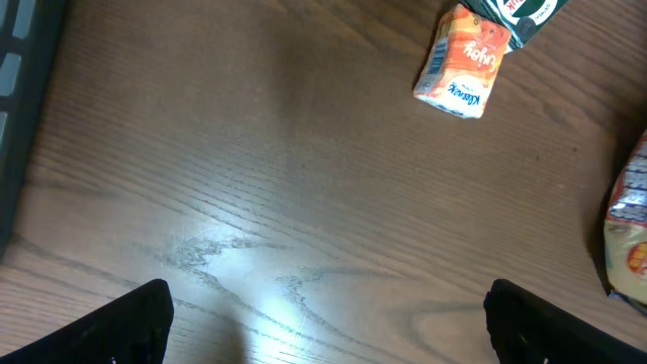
### For the small orange carton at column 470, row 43, what's the left/right correction for the gripper? I need it in millimetres.
111 right

### With respect to the gripper, is the packet at column 625, row 220 located on the left or on the right?
right

### Determine if the end effector, advanced 80 mm along its pointing direction, would still be short of the packet at column 625, row 220. Answer yes or no.
yes

### Using the camera on the wrist, should the hand be nudged up or down to point right at the small orange carton?
up

